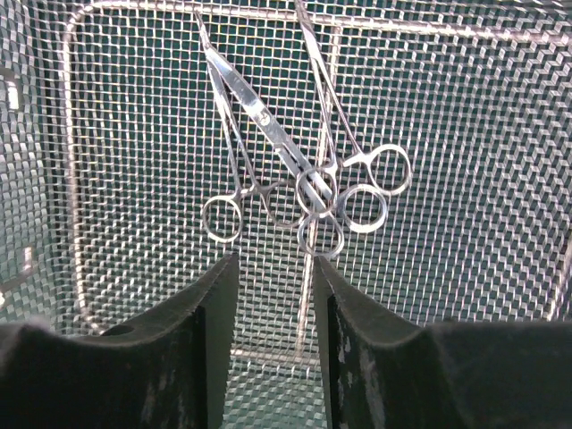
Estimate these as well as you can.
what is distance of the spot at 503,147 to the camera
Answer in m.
0.194
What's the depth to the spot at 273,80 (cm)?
19.2
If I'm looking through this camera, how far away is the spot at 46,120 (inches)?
7.9
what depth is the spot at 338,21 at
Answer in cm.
18.2
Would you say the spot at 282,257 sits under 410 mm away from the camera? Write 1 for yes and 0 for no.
1
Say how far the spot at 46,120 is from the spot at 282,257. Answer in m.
0.160
